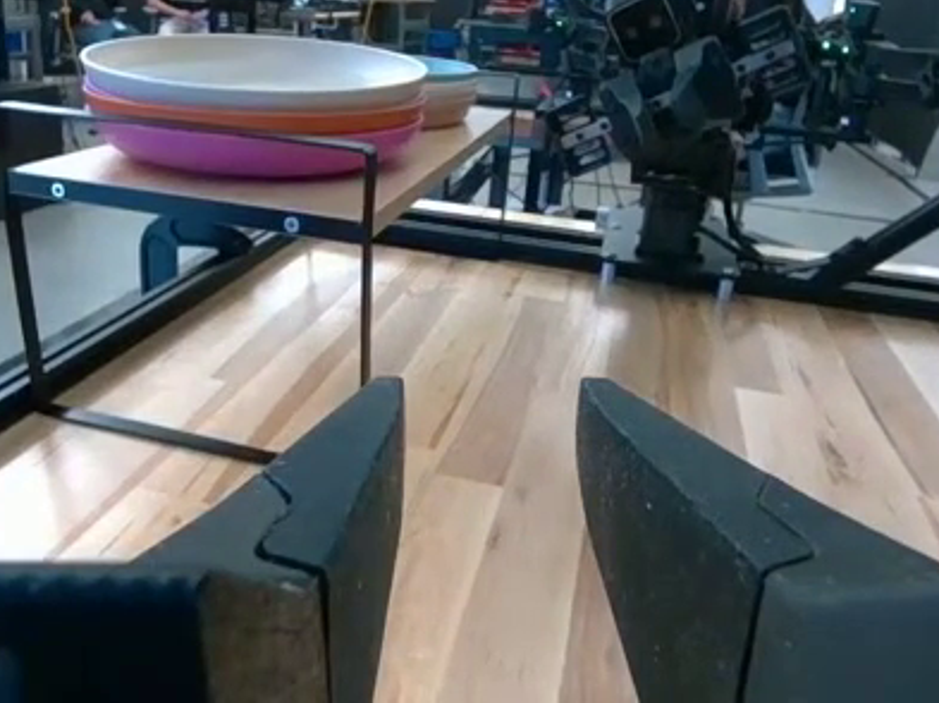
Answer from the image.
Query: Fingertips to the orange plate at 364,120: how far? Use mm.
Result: 307 mm
